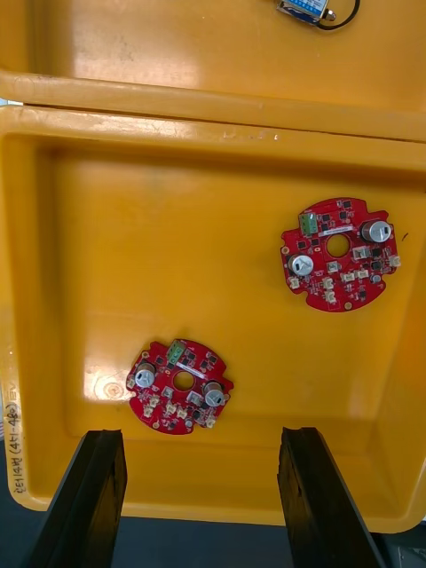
So how far is the surface at column 374, row 384 from the surface at column 412, row 80 (cm)? A rough figure will do.
Answer:
25
Roughly how far is the surface at column 140, row 50 from the surface at column 381, row 336 in the actual scene (cm)? A rough figure will do.
Answer:
30
At what distance from the camera does the surface at column 359, row 202 appear (cm)? A rough figure will do.
Answer:
27
How far into the scene is the surface at column 381, row 336, counting from the camera (cm)? A rough figure will do.
Answer:
31
How far into the scene is the surface at column 412, row 80, counting from the camera (cm)? A rough figure will do.
Answer:
25
Which lies at the greater depth: the surface at column 374, row 384 or the surface at column 30, row 281?
Answer:
surface at column 374, row 384
